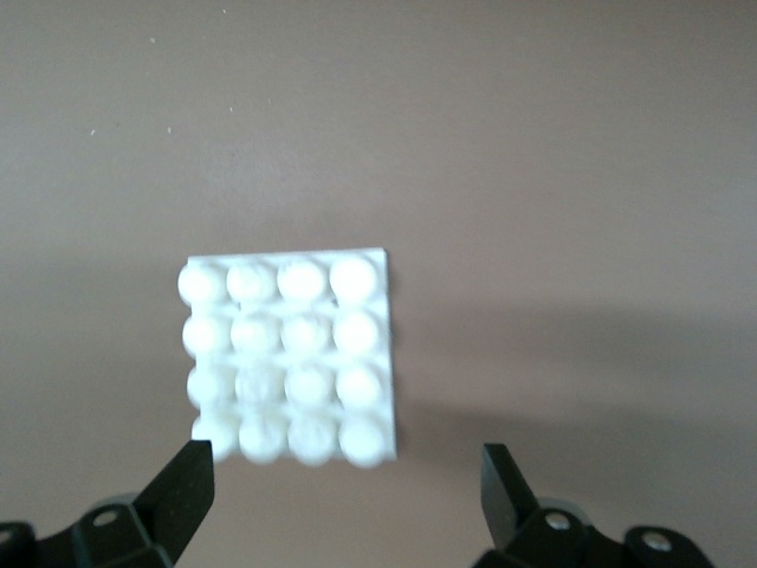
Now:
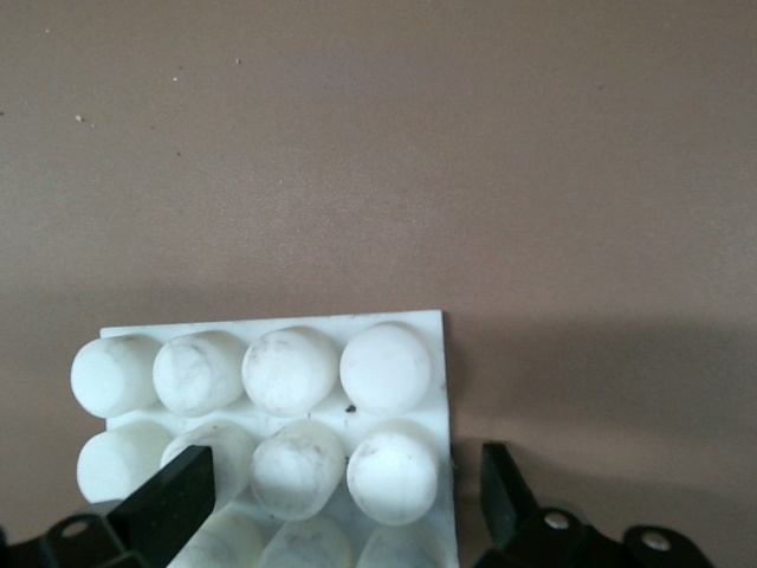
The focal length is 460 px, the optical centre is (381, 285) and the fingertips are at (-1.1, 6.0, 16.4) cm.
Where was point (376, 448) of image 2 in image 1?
[348, 319]
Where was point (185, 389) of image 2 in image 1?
[245, 290]
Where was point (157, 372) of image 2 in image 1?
[229, 280]
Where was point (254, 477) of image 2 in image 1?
[284, 335]
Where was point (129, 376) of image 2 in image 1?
[213, 283]
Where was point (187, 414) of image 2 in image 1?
[246, 303]
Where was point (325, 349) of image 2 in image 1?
[321, 268]
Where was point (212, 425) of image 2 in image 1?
[260, 312]
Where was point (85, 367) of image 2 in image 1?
[187, 279]
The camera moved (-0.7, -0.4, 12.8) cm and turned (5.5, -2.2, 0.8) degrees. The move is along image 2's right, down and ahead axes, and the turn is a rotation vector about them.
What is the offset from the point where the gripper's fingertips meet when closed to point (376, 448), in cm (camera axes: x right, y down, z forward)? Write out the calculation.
In image 1: (348, 319)
Lens distortion: small
Without the rotation = (348, 319) rotated by (-5.5, 2.2, -0.8) degrees = (366, 364)
Disparity in y = 364 - 448 = -84 px
Pixels from centre = 364 - 285 = 79 px
Depth = (focal length × move down - pixels from centre × move ahead) / disparity = (460 × (-0.4) - 79 × 12.8) / (-84) = (-184 - 1011.2) / (-84) = -1195.2 / (-84) = 14.2 cm
Right of the camera = (x - centre x) × depth / focal length = (376 - 381) × 14.2 / 460 = -0.2 cm
Down from the camera = (y - centre y) × depth / focal length = (448 - 285) × 14.2 / 460 = 5.0 cm
Offset = (right, down, depth) - fingertips = (-0.2, 5.0, 14.2) - (-1.1, 6.0, 16.4) = (0.9, -1.0, -2.2) cm
Between the fingers? maybe
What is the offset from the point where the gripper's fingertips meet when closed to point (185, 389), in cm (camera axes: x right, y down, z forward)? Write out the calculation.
In image 1: (245, 290)
Lens distortion: small
Without the rotation = (245, 290) rotated by (-5.5, 2.2, -0.8) degrees = (264, 336)
Disparity in x = 264 - 185 = 79 px
Pixels from centre = 264 - 381 = -117 px
Depth = (focal length × move right - pixels from centre × move ahead) / disparity = (460 × (-0.7) - (-117) × 12.8) / 79 = (-322 - (-1497.6)) / 79 = 1175.6 / 79 = 14.9 cm
Right of the camera = (x - centre x) × depth / focal length = (185 - 381) × 14.9 / 460 = -6.3 cm
Down from the camera = (y - centre y) × depth / focal length = (389 - 285) × 14.9 / 460 = 3.4 cm
Offset = (right, down, depth) - fingertips = (-6.3, 3.4, 14.9) - (-1.1, 6.0, 16.4) = (-5.2, -2.6, -1.5) cm
Between the fingers? no
